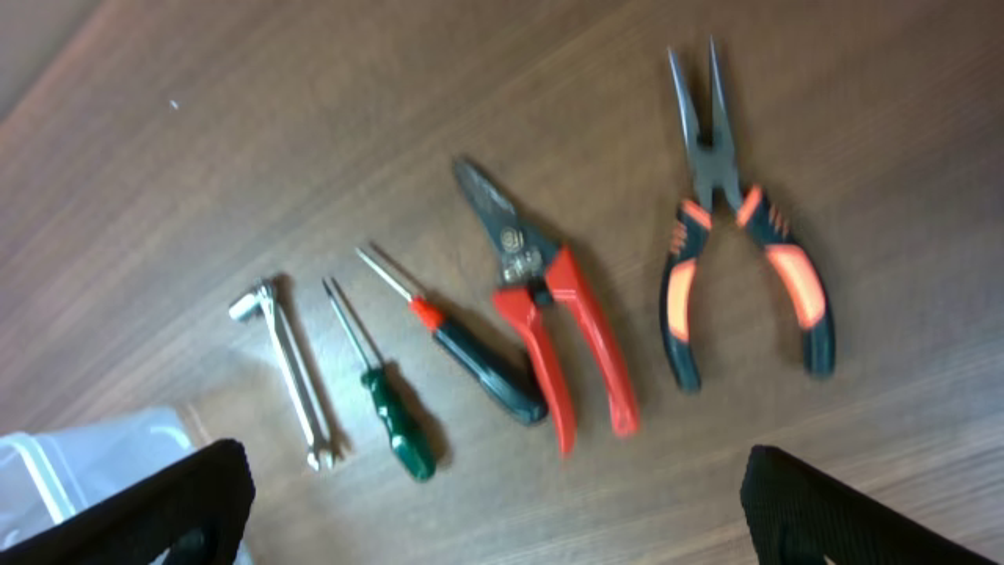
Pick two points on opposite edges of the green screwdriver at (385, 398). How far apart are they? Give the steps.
Real size ≈ 13.7 cm
Edge pixels: (327, 281), (426, 478)
Size in pixels = √((426 − 327)² + (478 − 281)²) = 220 px
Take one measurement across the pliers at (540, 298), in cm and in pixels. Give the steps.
Real size ≈ 4.8 cm
Edge pixels: (503, 315), (584, 278)
Size in pixels = √((584 − 503)² + (315 − 278)²) = 89 px
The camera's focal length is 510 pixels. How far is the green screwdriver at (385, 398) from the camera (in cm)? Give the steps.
Depth = focal length × real size ÷ size in pixels = 510 × 13.7 ÷ 220 = 31.8 cm
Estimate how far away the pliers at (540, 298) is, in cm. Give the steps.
Depth = focal length × real size ÷ size in pixels = 510 × 4.8 ÷ 89 = 27.5 cm
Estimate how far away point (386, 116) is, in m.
0.305
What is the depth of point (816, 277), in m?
0.225
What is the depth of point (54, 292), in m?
0.415
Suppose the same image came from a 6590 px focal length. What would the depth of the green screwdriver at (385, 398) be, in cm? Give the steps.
Depth = focal length × real size ÷ size in pixels = 6590 × 13.7 ÷ 220 = 410.4 cm
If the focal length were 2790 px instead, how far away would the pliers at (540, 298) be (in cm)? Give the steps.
Depth = focal length × real size ÷ size in pixels = 2790 × 4.8 ÷ 89 = 150.5 cm
